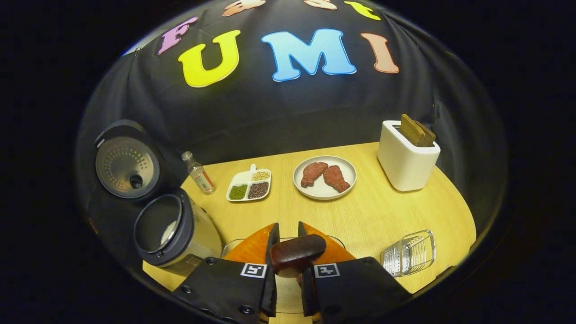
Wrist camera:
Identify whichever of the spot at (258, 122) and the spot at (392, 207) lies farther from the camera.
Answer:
The spot at (258, 122).
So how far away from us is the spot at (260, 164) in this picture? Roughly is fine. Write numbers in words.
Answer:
Six hundred twenty-one millimetres.
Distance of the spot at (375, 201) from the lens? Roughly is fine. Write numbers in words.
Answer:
Three hundred thirty-eight millimetres.
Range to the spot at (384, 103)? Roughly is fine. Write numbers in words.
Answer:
Five hundred thirty-four millimetres.
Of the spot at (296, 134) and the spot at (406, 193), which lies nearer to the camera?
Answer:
The spot at (406, 193).
